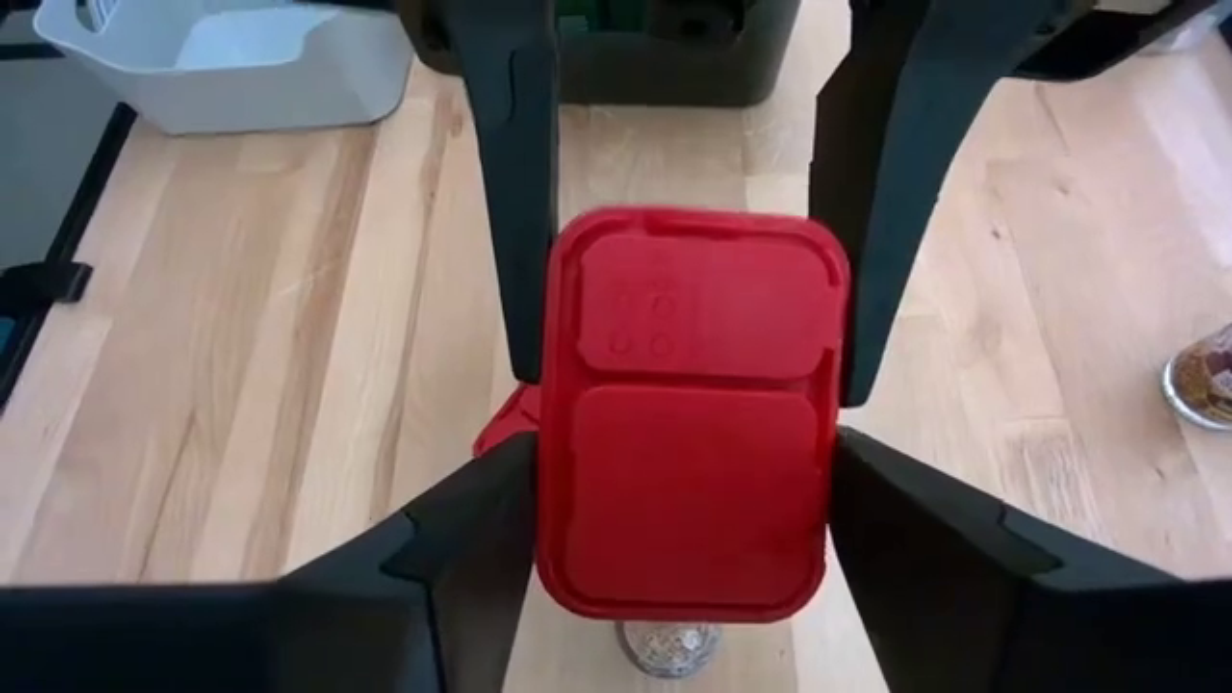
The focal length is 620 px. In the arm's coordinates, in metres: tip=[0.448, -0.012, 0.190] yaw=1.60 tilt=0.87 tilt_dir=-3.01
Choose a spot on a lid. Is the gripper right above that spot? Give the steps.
Lid: at (699, 295)
Going straight down, the gripper lands at: (678, 455)
Gap right in the picture ≈ 0.004 m
Gap up in the picture ≈ 0.015 m
Picture right, in the arm's axes = (cos(yaw), sin(yaw)) = (cos(1.60), sin(1.60)) = (-0.029, 1.000)
Picture up, in the arm's axes = (-sin(yaw), cos(yaw)) = (-1.000, -0.029)
Move = gap right * picture right + gap up * picture up = 0.004 * (-0.029, 1.000) + 0.015 * (-1.000, -0.029) = (-0.015, 0.004) m
Target = tip + move = (0.448, -0.012) + (-0.015, 0.004) = (0.433, -0.008) m
Distance to move = sqrt((-0.015)^2 + 0.004^2) = 0.016 m
Lined up (within 0.02 m)? 0.016 < 0.02, so yes
